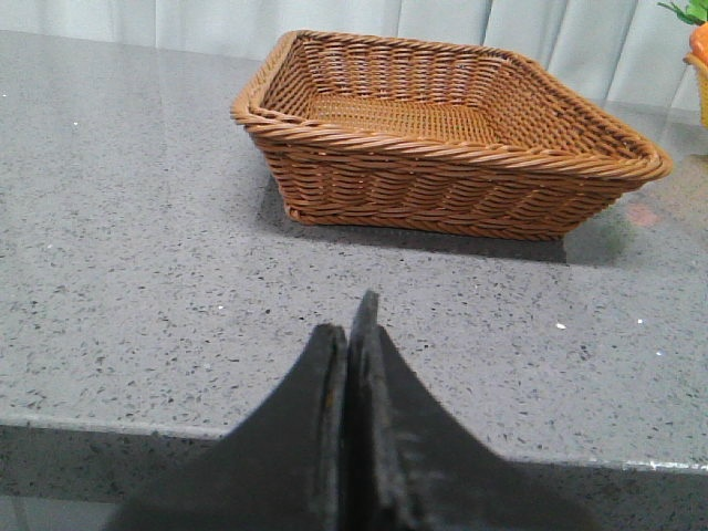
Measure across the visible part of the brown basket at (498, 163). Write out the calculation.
True size ≈ 23.2 cm
Edges: (239, 122), (664, 152)
Size in the image = √((664 - 239)² + (152 - 122)²) = 426 px
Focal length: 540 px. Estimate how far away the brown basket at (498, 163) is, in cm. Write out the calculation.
Distance = focal length · true size / size in the image = 540 · 23.2 / 426 = 29.4 cm
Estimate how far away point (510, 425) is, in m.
0.201
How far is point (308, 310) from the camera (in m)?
0.248
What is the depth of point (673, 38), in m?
0.727
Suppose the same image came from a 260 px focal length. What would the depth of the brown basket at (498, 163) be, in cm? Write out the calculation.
Distance = focal length · true size / size in the image = 260 · 23.2 / 426 = 14.2 cm
